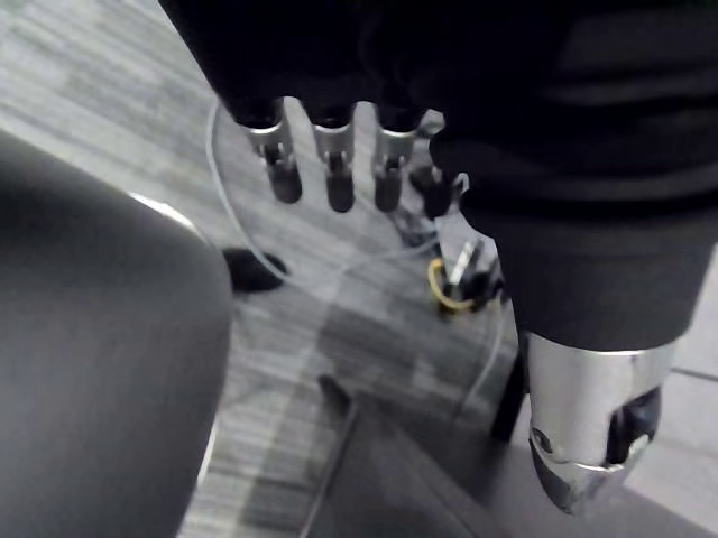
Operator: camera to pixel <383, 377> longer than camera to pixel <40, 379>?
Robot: Yes.
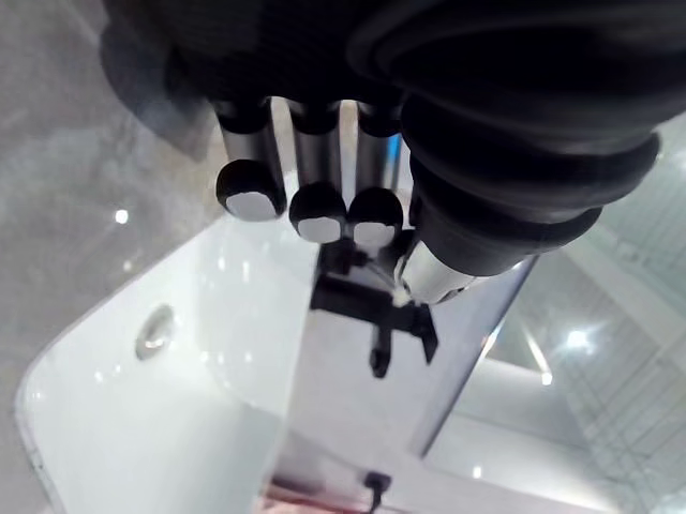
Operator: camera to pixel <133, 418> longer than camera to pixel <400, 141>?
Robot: Yes.
